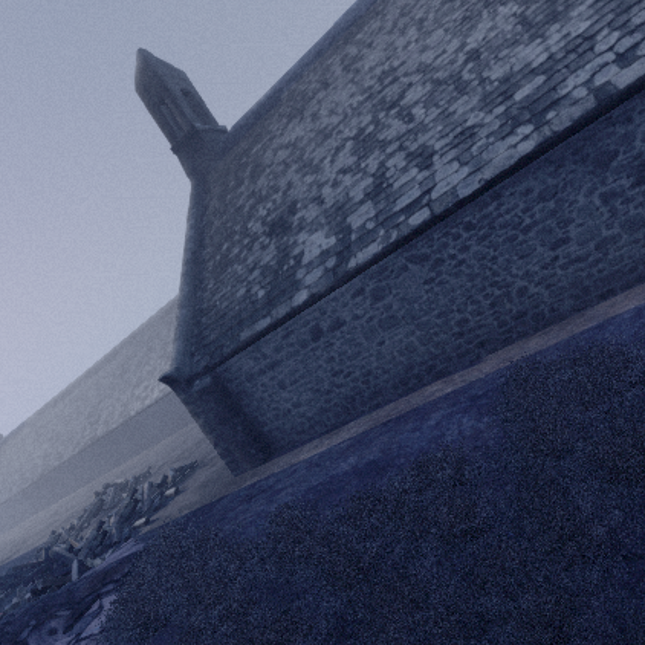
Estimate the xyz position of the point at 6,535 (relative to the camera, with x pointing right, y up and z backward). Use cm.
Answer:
(-3023, -2045, -4454)

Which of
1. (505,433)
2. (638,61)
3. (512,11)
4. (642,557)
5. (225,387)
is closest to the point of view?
(642,557)

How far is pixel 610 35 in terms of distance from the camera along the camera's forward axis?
8232mm

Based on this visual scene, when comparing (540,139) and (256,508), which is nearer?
(540,139)

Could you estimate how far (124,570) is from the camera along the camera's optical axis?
9.85 m

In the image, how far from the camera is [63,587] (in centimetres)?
1071

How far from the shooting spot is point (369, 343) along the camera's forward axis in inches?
416

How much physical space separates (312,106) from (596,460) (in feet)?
40.5

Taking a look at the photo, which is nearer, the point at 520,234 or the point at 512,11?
the point at 520,234

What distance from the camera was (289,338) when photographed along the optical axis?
36.9ft

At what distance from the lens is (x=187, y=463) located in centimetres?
1957

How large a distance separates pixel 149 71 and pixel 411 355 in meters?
13.6

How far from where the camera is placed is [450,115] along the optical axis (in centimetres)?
999

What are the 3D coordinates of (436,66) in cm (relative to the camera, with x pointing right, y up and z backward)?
(239, 539, -1091)

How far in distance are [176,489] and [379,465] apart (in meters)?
9.66

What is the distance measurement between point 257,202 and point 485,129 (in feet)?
21.7

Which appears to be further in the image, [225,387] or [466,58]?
[225,387]

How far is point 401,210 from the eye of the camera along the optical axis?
9.80 meters

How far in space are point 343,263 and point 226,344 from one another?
369 cm

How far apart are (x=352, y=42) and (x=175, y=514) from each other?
45.2 ft

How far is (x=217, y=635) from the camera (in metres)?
5.36

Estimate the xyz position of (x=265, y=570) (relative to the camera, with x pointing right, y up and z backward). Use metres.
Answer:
(-0.74, -3.16, -5.96)

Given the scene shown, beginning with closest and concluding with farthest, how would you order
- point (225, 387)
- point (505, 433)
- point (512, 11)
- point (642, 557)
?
point (642, 557), point (505, 433), point (512, 11), point (225, 387)
